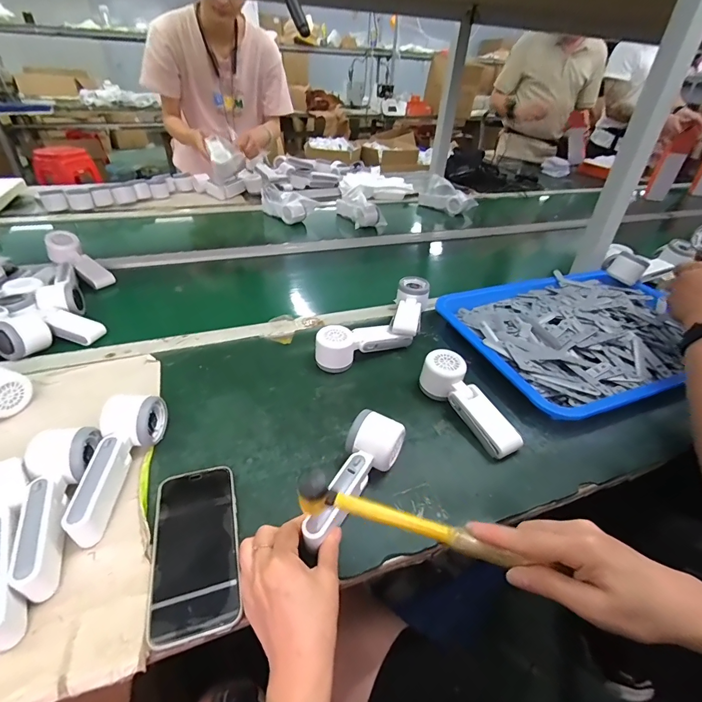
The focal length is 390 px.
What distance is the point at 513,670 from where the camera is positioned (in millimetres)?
798

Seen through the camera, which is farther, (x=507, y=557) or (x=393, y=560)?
(x=393, y=560)

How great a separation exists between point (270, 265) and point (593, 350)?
1.278 meters

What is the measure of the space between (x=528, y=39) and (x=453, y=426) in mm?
2069

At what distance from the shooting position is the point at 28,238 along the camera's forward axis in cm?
107.4

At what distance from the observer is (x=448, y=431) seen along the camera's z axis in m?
0.509

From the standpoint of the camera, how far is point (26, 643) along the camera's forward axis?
0.313 m

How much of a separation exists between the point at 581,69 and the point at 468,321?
209.2cm

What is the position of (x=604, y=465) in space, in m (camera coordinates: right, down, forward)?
(0.326, 0.148, 0.497)

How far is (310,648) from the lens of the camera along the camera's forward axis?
0.285 metres

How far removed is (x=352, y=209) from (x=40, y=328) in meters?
0.821

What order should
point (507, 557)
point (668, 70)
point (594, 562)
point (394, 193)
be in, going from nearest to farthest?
point (594, 562) < point (507, 557) < point (668, 70) < point (394, 193)

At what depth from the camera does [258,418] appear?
1.663 feet

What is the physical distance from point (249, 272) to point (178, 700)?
1322 mm

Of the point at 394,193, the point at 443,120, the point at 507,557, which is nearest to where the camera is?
the point at 507,557

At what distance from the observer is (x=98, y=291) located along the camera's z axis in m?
0.779

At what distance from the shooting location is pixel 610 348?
0.615 metres

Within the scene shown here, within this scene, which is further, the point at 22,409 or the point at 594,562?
the point at 22,409

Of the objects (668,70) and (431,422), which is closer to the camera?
(431,422)

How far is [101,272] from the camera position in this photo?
0.774 metres

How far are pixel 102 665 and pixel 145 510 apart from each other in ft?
0.421

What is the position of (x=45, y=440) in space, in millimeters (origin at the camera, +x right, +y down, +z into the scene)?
(-316, 92, 399)

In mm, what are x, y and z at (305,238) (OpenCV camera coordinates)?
(-139, -343, 1175)
